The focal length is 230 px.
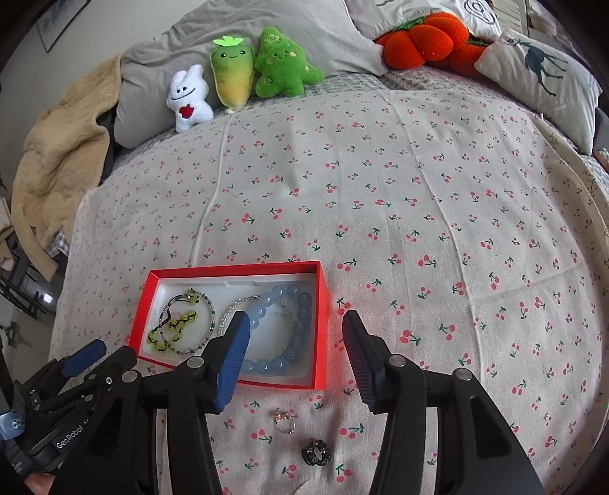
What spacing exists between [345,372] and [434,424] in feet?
0.294

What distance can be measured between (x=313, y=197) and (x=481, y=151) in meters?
0.269

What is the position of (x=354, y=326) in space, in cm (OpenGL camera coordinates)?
(2.4, -3.0, -9.6)

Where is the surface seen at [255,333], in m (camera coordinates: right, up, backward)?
(-0.033, -0.061, -0.177)

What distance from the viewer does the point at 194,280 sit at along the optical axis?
0.686ft

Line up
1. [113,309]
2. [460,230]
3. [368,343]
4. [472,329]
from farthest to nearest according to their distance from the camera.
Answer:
[113,309]
[460,230]
[472,329]
[368,343]

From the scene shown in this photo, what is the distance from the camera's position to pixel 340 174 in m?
0.287

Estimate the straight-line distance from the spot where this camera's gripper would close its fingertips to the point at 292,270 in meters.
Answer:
0.061

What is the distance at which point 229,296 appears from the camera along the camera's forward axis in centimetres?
19.8

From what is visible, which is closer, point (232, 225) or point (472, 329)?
point (472, 329)

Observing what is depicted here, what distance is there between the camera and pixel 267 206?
0.272 meters

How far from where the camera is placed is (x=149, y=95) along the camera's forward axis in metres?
0.481

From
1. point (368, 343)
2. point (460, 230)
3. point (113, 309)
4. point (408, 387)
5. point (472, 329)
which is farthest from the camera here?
point (113, 309)

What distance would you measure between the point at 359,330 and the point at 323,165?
25.5 cm

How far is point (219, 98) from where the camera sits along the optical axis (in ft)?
1.513

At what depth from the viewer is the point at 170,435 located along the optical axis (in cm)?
4.1

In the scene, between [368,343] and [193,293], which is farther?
[193,293]

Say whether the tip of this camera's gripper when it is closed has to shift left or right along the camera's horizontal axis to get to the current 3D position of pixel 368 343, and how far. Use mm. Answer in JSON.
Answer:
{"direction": "right", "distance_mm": 26}

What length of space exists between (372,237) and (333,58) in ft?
1.827

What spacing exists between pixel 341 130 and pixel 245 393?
0.356 metres

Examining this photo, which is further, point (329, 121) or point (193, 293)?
point (329, 121)

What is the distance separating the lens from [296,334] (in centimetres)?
16.2

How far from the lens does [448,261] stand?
7.55 inches

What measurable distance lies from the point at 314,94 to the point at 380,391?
0.556m

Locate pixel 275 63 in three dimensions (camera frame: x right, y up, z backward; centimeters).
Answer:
(-5.1, 44.2, -39.5)

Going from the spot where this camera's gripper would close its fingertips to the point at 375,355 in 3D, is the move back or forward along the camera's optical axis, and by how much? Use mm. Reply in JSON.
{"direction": "back", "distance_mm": 52}

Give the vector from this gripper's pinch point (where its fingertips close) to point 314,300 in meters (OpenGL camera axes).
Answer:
(0.011, 0.004, -0.043)
